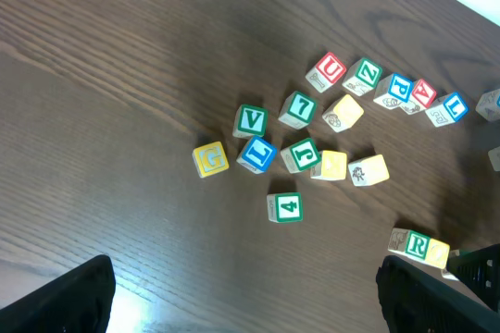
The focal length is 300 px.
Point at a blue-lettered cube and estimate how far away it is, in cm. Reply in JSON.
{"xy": [258, 152], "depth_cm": 32.2}
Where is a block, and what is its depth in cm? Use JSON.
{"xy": [329, 69], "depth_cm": 35.1}
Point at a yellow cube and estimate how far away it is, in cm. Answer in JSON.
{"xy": [209, 157], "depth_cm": 31.1}
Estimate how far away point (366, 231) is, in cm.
37.5
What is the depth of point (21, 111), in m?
0.306
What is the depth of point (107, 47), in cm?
33.0
